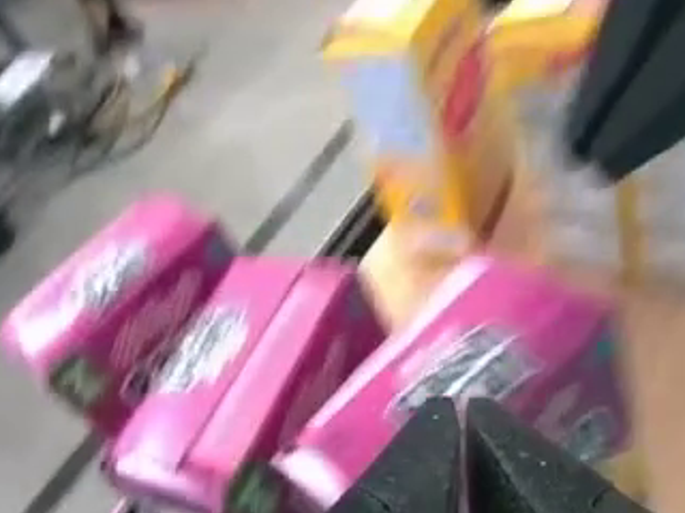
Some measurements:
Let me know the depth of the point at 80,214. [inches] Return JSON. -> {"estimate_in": 97.2}
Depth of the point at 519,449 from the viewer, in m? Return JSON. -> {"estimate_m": 0.081}
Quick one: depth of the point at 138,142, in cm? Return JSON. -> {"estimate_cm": 270.0}
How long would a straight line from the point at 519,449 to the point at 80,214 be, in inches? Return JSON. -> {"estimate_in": 100.9}
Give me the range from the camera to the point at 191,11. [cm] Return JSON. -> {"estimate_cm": 346.6}
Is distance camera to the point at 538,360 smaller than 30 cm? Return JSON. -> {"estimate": true}
